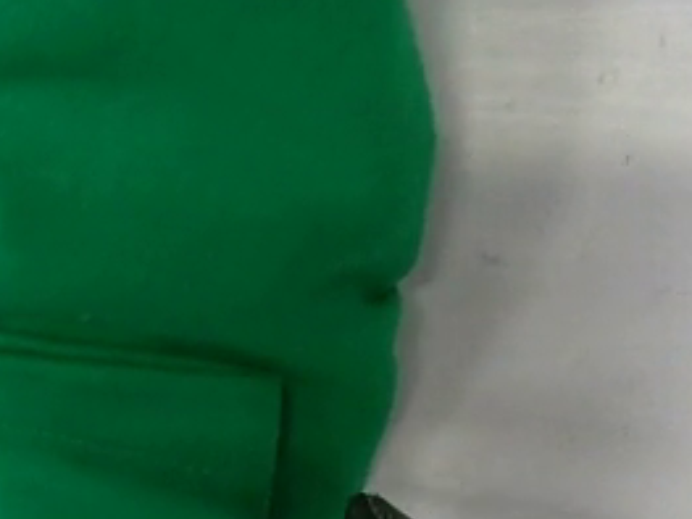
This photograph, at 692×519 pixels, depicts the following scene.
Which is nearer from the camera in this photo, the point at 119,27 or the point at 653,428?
the point at 119,27

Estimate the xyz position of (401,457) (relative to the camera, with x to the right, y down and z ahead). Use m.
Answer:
(0.008, 0.030, 0.160)

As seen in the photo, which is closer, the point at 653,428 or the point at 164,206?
the point at 164,206

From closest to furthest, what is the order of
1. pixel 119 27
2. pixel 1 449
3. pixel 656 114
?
pixel 119 27 < pixel 656 114 < pixel 1 449

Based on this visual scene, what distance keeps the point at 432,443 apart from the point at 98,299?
0.056 m

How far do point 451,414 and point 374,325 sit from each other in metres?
0.025

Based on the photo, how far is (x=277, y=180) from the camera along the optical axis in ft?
0.400

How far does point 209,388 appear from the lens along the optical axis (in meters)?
0.141

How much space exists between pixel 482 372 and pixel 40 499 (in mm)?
71

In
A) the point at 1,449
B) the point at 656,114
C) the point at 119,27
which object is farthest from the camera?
the point at 1,449

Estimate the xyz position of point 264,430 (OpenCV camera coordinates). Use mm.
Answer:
(-11, 24, 143)

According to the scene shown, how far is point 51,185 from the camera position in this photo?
11.9 centimetres

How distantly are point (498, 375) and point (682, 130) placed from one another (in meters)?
0.040

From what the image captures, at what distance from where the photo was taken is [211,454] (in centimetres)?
14.6

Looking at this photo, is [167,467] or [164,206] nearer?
[164,206]

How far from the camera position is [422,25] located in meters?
0.136

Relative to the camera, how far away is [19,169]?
0.386ft

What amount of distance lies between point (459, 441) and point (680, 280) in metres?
0.039

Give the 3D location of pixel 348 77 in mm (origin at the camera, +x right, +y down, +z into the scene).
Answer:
(0, -19, 117)

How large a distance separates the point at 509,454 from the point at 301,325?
40 mm

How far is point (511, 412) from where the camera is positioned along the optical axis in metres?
0.152

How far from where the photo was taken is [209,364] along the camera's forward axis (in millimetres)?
141

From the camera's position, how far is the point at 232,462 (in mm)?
146
